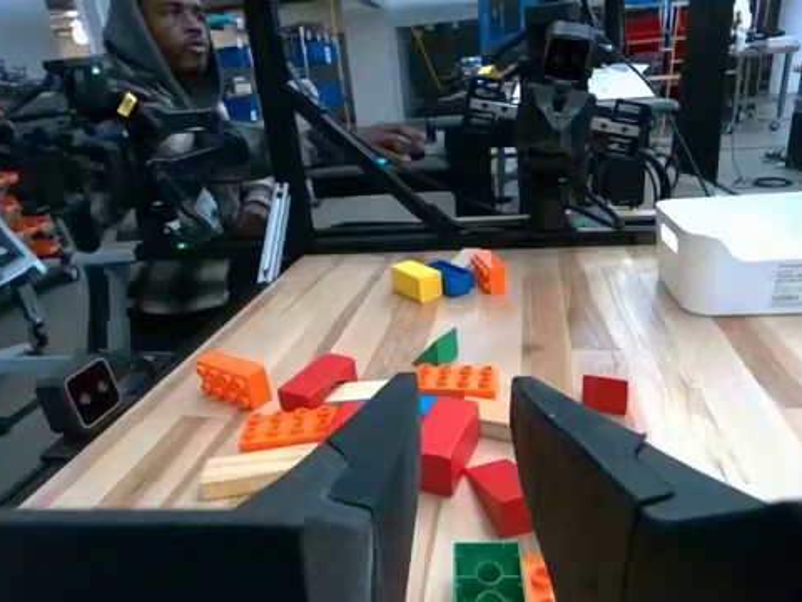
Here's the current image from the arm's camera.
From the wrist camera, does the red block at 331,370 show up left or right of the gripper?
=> left
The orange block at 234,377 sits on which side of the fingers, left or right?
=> left
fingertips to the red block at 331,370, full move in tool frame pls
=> 7.9 centimeters left, 14.0 centimeters down, 28.0 centimeters forward
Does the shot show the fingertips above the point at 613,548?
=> yes
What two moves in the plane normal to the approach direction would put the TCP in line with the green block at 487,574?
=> 2.1 centimeters right, 15.3 centimeters down
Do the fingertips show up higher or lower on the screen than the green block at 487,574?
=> higher
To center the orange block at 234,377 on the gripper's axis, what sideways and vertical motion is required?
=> 15.7 centimeters left, 14.8 centimeters down
